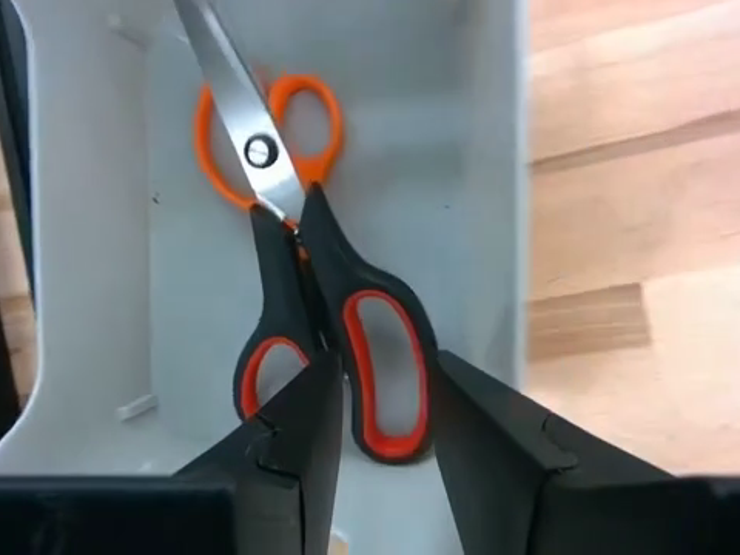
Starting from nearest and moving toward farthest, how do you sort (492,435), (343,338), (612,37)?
(492,435) < (343,338) < (612,37)

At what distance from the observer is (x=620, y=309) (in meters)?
0.182

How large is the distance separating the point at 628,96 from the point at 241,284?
0.513 feet

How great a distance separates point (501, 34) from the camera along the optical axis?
7.02 inches

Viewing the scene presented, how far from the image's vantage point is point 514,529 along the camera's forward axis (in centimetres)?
6.6

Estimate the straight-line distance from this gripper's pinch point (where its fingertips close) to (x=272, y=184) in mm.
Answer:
74

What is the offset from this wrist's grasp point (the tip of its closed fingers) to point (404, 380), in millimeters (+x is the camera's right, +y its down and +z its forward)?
(9, 19, 80)

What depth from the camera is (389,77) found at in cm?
18.4

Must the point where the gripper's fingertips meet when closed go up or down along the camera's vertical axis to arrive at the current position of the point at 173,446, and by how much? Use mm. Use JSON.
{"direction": "down", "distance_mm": 51}

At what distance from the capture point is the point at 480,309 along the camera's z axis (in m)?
0.184

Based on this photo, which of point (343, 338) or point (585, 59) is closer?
point (343, 338)

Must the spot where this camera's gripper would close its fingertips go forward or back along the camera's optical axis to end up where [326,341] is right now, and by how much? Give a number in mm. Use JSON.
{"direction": "forward", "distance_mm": 53}

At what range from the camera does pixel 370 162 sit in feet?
0.612

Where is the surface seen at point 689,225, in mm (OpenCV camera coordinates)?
(110, -18, 178)

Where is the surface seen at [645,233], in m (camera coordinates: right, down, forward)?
(0.096, -0.015, 0.180)

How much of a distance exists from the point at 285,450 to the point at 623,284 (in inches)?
6.17

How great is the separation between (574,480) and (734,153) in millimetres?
169

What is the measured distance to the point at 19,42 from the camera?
7.34 inches

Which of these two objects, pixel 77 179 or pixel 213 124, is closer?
pixel 77 179

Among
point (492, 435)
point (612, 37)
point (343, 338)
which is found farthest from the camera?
point (612, 37)

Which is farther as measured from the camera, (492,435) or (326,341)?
(326,341)

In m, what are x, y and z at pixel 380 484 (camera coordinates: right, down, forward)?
(0.004, 0.081, 0.194)

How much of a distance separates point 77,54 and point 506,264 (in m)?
0.163

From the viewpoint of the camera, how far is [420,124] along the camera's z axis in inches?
7.22

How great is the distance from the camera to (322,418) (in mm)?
75

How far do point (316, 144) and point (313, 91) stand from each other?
2.0 cm

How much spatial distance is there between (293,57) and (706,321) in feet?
0.579
